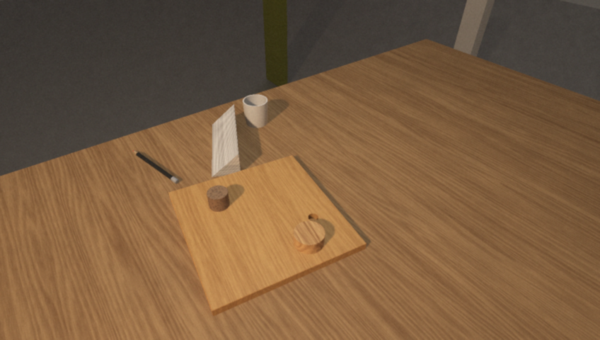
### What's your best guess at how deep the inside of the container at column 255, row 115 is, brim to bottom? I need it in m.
Roughly 0.04 metres

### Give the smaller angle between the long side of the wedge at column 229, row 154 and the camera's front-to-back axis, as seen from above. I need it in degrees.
Roughly 11°

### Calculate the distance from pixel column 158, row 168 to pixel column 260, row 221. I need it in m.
Roughly 0.20 metres

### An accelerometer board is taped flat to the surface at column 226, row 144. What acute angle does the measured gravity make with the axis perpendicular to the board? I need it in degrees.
Roughly 42°

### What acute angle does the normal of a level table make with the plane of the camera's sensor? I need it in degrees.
Roughly 39°

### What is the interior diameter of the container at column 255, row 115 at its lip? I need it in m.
Roughly 0.04 metres

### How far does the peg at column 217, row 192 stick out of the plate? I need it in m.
Roughly 0.02 metres

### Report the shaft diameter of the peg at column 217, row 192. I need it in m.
Roughly 0.03 metres

